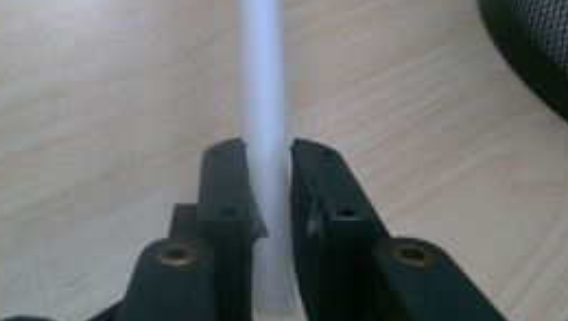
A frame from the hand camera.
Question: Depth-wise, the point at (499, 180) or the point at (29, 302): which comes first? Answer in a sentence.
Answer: Between the point at (499, 180) and the point at (29, 302), the one more in the foreground is the point at (29, 302).

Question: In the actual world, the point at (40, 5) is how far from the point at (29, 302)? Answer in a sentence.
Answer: The point at (40, 5) and the point at (29, 302) are 11.9 cm apart.

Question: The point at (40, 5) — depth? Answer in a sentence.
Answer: In this image, the depth of the point at (40, 5) is roughly 17.7 cm.

